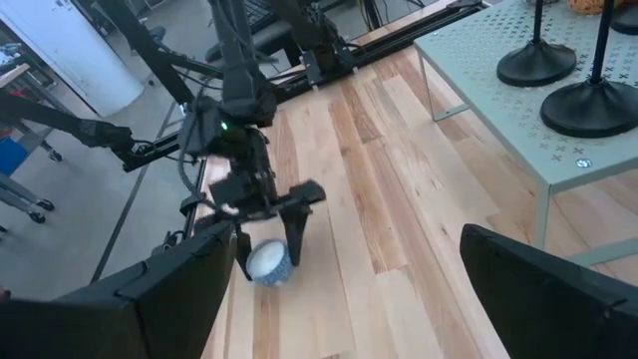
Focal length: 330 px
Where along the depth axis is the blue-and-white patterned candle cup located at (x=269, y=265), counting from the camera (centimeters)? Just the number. 41.3
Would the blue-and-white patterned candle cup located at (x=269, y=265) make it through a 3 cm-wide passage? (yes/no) No
